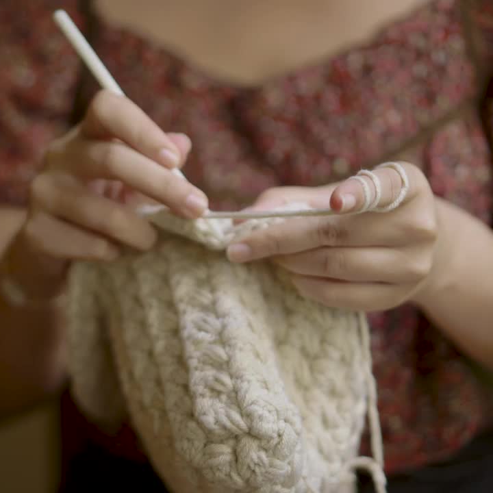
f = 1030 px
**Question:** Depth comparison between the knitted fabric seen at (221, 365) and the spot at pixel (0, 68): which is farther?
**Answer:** the spot at pixel (0, 68)

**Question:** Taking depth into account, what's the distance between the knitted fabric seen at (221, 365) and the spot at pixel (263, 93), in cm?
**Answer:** 17.1 cm

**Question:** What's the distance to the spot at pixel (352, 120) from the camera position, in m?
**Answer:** 0.580 m

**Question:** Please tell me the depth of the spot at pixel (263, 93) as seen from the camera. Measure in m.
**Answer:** 0.580 m

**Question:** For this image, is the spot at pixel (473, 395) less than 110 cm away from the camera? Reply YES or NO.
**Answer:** YES

